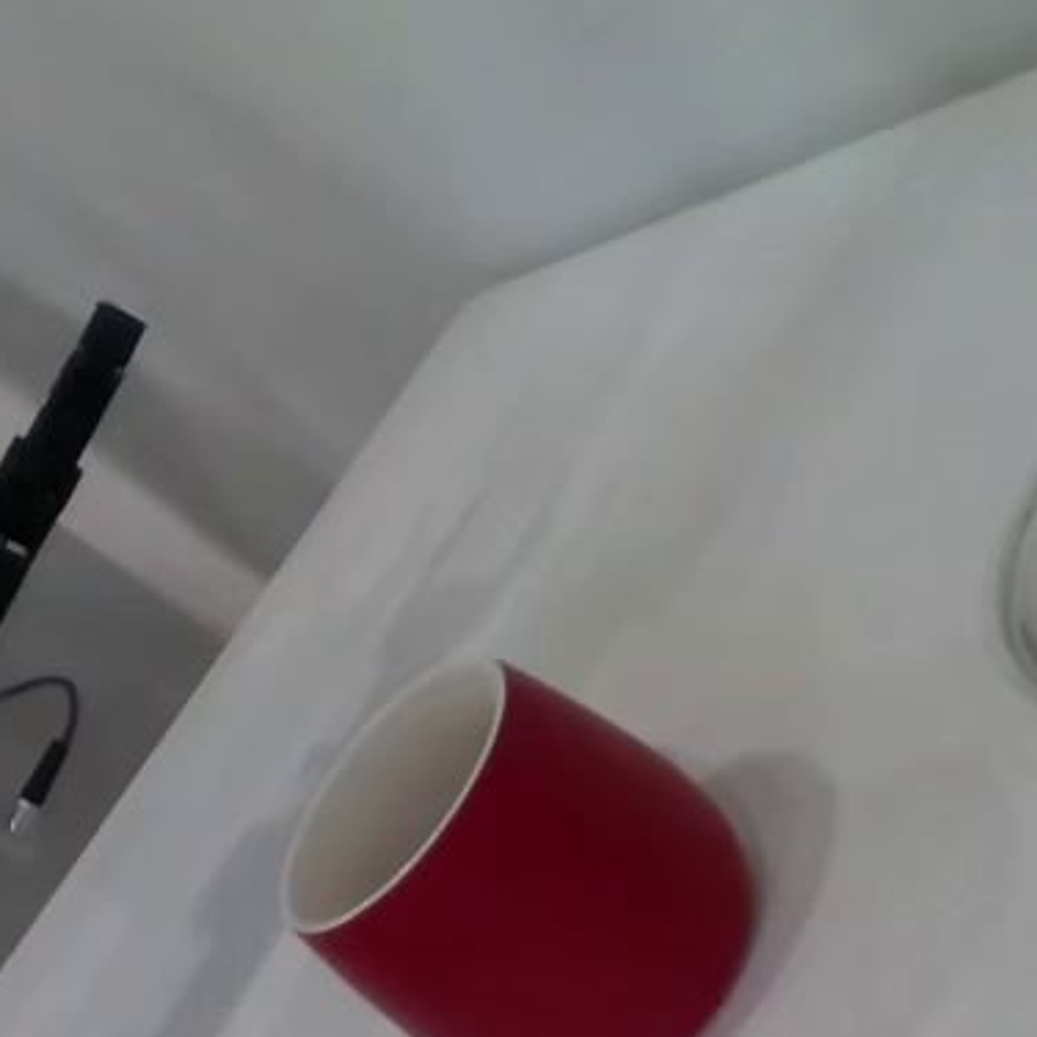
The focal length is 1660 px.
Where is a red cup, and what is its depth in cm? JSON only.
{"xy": [541, 908], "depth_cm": 34.3}
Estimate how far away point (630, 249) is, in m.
0.75
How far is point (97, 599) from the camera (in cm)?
169.9
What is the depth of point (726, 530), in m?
0.51
